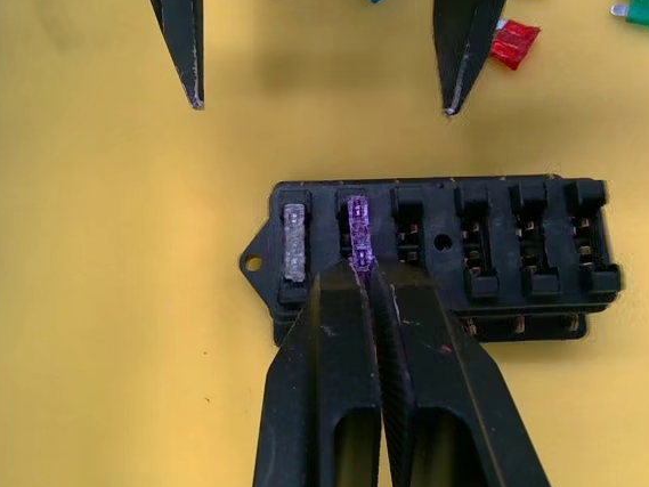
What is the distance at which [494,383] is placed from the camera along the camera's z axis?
6.4 centimetres

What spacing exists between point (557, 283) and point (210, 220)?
10.1 cm

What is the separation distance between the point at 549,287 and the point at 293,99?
0.329 feet

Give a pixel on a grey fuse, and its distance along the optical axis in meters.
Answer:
(292,248), 0.114 meters

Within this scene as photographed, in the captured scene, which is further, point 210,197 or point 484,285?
point 210,197

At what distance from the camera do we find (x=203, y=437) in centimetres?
12.7

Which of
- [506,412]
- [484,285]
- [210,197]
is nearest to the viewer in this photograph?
[506,412]

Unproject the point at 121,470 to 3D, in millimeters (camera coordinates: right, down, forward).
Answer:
(-56, 63, 124)

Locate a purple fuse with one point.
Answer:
(357, 224)

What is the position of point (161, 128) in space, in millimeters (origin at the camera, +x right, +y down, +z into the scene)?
(-55, -39, 150)

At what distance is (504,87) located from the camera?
0.528 feet

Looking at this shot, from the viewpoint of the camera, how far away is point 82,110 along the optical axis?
5.97 inches

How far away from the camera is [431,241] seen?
0.385ft

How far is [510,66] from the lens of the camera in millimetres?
159

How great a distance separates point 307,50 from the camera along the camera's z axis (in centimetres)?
16.1

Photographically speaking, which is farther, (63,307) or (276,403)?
(63,307)

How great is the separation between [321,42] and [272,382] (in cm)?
13.5

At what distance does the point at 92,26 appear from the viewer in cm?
16.1
